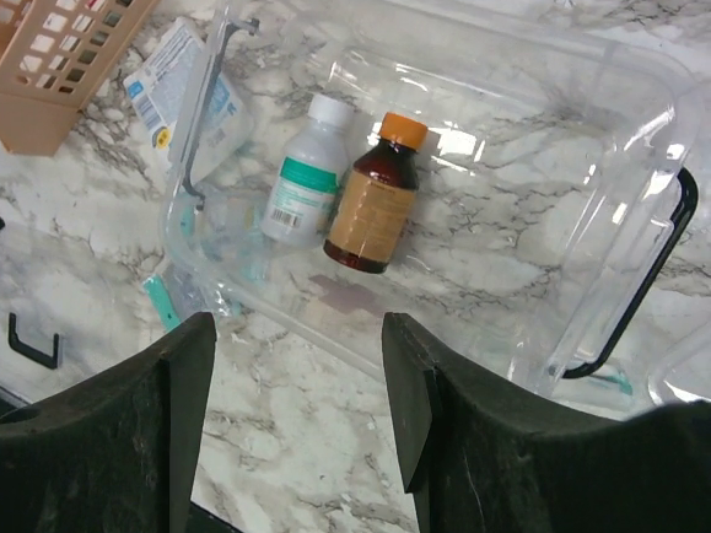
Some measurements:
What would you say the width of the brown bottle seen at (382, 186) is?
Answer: 42 millimetres
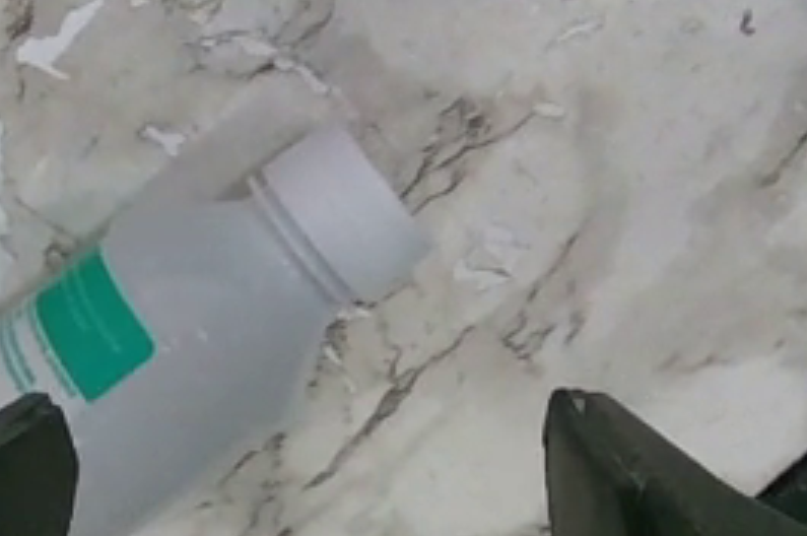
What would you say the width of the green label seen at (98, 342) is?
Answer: 15 millimetres
